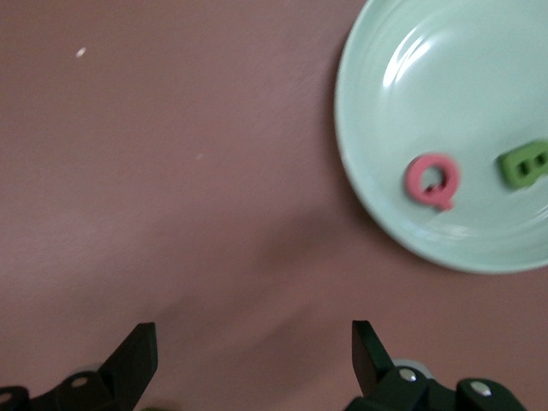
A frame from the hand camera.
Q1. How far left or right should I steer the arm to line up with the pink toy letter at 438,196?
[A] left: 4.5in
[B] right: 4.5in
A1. [B] right: 4.5in

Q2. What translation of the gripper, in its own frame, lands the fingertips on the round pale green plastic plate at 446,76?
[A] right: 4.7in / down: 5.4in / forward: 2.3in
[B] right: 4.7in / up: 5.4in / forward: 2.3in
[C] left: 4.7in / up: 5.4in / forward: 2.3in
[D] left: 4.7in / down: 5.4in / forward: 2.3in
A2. [B] right: 4.7in / up: 5.4in / forward: 2.3in

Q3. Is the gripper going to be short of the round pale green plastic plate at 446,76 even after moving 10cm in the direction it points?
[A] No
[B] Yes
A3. [A] No

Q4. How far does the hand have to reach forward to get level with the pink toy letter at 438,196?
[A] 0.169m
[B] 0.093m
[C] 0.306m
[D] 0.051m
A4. [D] 0.051m

